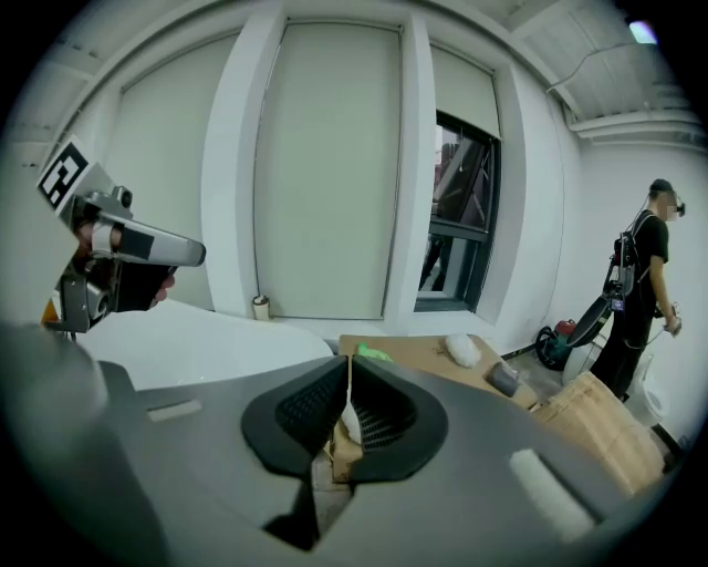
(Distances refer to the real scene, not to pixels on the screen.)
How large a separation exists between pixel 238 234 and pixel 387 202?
793 millimetres

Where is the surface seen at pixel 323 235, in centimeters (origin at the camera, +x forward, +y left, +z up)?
(88.9, 16.7, 23.7)

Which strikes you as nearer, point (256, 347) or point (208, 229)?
point (208, 229)

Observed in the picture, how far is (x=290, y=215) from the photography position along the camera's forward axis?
2.749 feet

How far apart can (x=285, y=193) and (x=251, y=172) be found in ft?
0.763

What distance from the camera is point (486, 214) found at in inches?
42.03

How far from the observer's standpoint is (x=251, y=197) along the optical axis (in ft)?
2.549

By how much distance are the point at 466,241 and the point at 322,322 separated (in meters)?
1.366

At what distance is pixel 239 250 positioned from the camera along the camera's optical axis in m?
0.728

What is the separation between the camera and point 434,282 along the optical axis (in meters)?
1.426

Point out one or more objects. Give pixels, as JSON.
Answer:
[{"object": "bottle", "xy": [373, 354]}]

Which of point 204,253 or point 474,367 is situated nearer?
point 204,253

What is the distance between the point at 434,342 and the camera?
2.351 ft

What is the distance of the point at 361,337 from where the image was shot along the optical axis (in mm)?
729

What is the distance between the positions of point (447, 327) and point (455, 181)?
1127 millimetres

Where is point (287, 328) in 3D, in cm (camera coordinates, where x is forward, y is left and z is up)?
(80.6, 34.3, -25.4)

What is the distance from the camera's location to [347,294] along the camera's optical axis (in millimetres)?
1010

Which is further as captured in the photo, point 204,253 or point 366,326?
point 366,326
